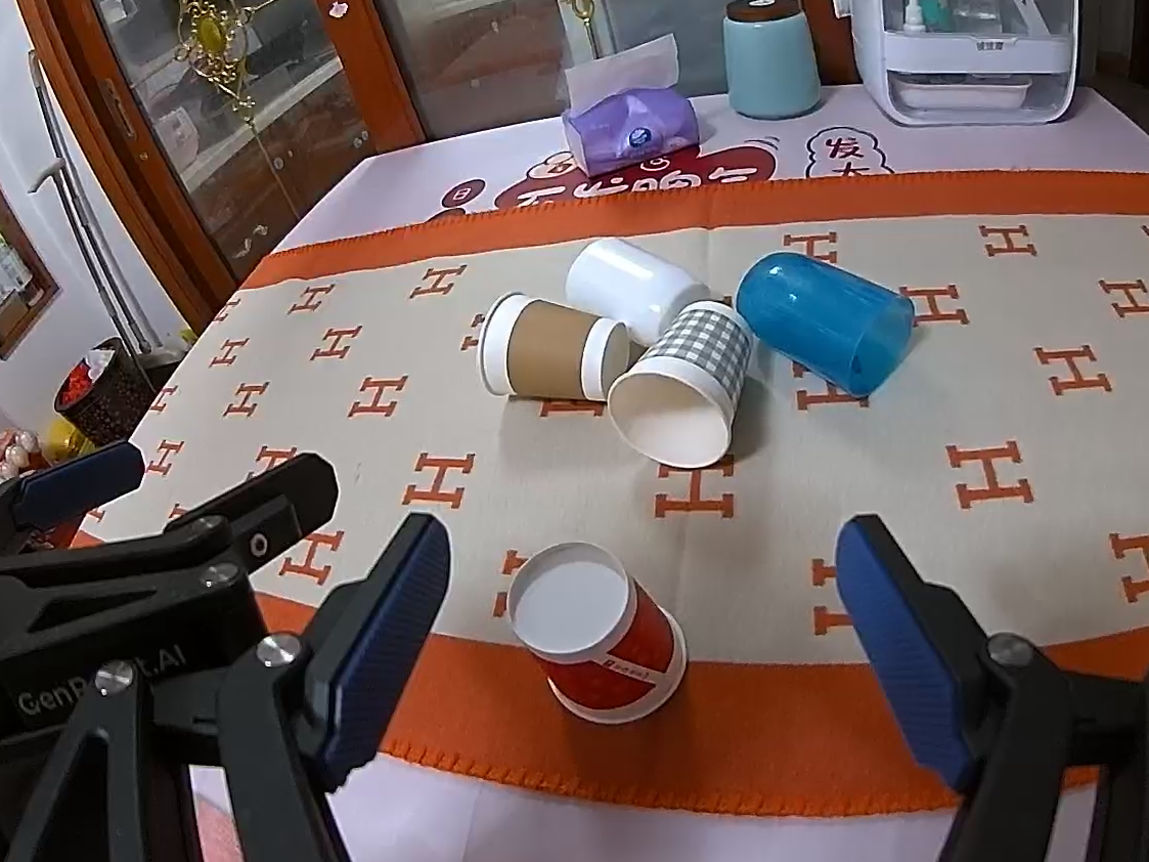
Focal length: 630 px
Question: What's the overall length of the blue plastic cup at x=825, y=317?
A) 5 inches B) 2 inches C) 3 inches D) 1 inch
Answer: A) 5 inches

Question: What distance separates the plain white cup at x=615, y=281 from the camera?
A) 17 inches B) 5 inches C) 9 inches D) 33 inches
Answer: A) 17 inches

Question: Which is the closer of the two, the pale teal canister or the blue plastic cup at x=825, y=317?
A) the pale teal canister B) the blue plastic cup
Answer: B) the blue plastic cup

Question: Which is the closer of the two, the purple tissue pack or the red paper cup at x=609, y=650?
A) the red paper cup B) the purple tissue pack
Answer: A) the red paper cup

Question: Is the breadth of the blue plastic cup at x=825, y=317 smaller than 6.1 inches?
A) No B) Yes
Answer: B) Yes

